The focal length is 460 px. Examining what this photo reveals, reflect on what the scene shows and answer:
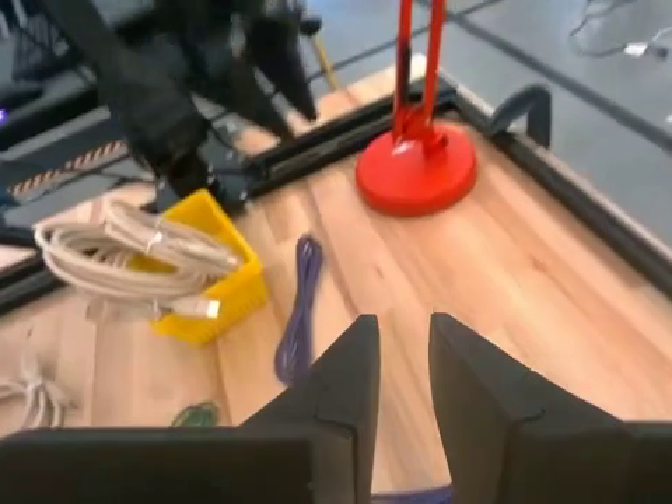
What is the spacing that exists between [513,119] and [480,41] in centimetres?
218.4

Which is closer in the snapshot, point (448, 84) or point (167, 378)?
point (167, 378)

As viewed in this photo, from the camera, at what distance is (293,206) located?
1.925 feet

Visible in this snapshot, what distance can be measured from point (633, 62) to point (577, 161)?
72.2 cm

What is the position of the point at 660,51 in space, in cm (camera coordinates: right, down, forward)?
(144.8, -89.7, 192.9)

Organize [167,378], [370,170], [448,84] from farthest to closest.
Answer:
[448,84] > [370,170] > [167,378]

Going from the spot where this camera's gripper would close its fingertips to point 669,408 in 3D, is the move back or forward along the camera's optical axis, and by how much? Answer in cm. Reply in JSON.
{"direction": "forward", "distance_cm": 20.6}

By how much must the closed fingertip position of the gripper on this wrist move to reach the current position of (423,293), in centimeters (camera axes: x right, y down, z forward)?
(7.0, 2.2, 33.5)

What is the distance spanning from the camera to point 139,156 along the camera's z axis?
1.676ft

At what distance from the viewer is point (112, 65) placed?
1.501 ft

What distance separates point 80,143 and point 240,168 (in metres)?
2.610

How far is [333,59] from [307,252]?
250.4cm

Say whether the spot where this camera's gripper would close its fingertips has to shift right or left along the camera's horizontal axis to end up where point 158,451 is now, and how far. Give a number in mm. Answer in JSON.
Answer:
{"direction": "left", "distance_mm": 31}

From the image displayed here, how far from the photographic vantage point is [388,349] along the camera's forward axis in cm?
41.4

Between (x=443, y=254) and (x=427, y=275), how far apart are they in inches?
1.20

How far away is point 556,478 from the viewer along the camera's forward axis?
1.94 inches

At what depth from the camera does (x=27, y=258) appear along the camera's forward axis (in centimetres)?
64.2

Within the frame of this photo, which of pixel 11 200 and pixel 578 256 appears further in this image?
pixel 11 200

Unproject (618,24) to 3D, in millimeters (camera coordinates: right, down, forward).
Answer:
(1395, -1125, 2150)

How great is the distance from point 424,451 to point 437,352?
292 millimetres

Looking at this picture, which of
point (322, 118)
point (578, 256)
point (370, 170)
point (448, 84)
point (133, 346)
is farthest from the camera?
point (322, 118)

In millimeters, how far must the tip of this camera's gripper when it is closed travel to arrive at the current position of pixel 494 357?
31

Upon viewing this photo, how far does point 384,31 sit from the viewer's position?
280.0cm

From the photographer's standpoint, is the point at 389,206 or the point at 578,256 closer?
the point at 578,256

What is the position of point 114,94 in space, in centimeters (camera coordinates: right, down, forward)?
(-22.1, -15.7, 46.7)

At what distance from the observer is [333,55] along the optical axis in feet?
9.094

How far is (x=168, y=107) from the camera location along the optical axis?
49.7 cm
